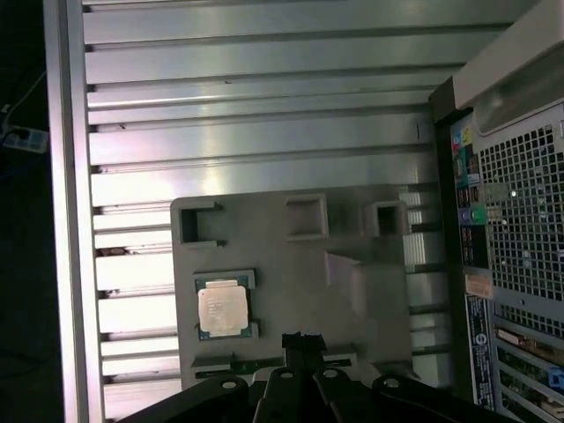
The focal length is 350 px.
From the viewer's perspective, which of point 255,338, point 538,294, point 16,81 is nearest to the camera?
point 538,294

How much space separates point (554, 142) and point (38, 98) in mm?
1359

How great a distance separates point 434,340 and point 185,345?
0.237m

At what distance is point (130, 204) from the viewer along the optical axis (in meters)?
0.330

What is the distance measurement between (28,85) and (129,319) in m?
1.168

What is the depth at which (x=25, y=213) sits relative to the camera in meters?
1.098

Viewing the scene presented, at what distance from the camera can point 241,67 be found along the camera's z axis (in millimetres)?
338

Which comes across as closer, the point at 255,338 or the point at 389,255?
the point at 255,338

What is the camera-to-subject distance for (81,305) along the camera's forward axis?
32.5 cm

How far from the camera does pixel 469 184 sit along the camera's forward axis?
30.2 cm

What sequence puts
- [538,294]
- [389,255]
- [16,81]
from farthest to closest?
[16,81]
[389,255]
[538,294]

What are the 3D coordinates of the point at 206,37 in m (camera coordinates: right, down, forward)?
(-0.073, -0.174, 0.338)

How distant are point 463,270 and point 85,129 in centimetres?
38.0

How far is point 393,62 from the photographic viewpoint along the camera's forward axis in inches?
13.50

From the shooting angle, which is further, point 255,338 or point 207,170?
point 207,170

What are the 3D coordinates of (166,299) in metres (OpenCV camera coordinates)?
(-0.108, 0.078, 0.326)

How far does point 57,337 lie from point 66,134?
40.34 inches

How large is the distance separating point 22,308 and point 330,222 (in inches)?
46.93

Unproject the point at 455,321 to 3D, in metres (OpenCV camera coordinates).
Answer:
(0.162, 0.098, 0.323)

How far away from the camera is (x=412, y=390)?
10.6cm

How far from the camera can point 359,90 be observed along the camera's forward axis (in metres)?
0.342

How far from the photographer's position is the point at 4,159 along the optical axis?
1.098 meters

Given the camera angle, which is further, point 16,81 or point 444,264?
point 16,81
